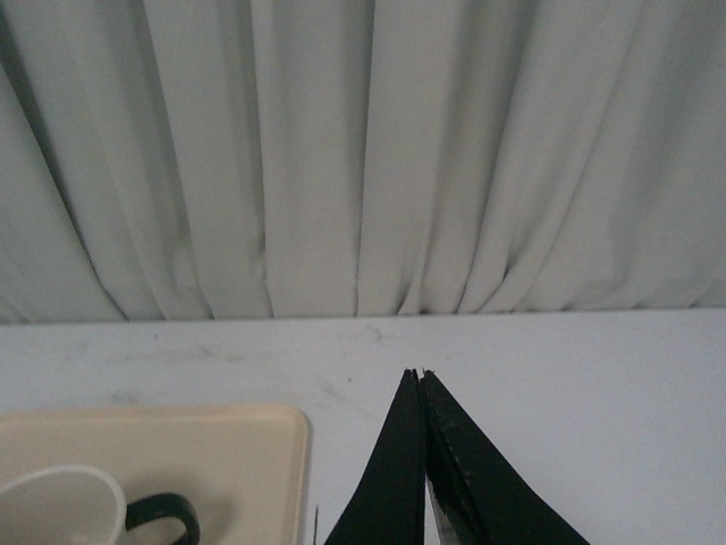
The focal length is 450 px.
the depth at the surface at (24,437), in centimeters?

Somewhere near 39.6 centimeters.

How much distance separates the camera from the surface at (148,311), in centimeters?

The depth is 53.2 centimeters.

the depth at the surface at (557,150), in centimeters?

Roughly 41.2 centimeters.

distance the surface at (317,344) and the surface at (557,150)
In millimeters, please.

Somewhere around 316 millimeters.

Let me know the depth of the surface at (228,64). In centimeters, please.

35.9 centimeters, roughly.

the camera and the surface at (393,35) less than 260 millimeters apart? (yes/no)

no

